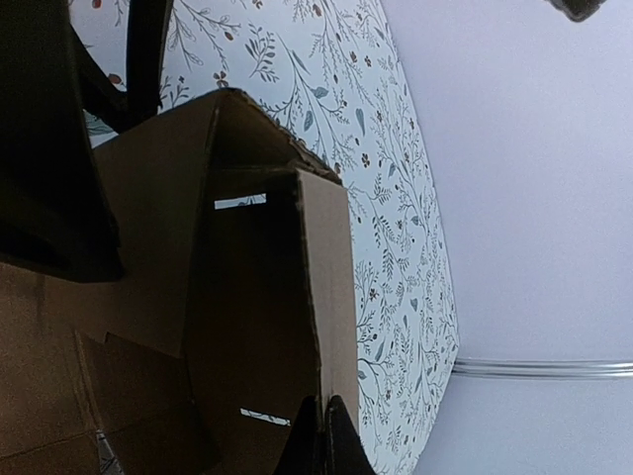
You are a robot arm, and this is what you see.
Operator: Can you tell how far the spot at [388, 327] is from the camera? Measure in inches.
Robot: ~14.9 in
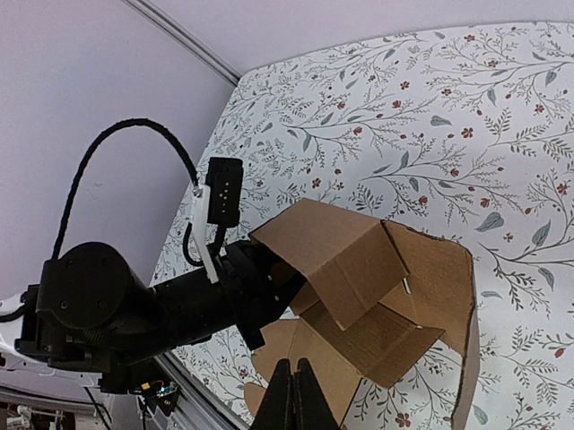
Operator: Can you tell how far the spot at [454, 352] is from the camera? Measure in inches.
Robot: ~10.3 in
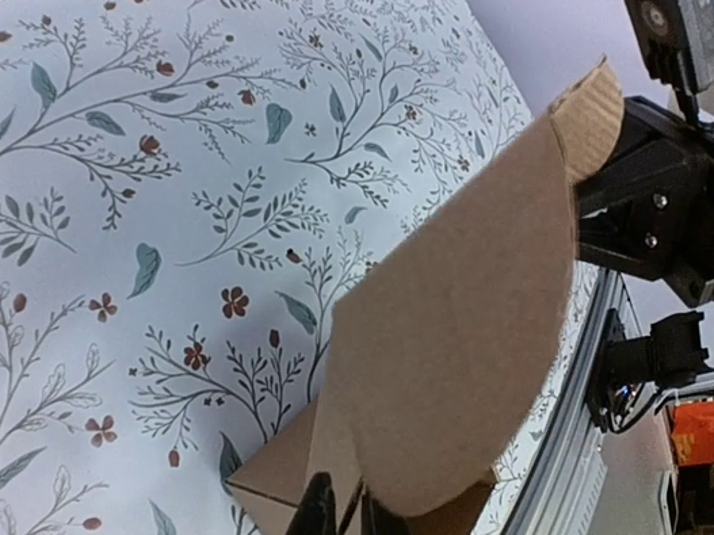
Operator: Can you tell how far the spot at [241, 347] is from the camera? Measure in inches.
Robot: ~9.0 in
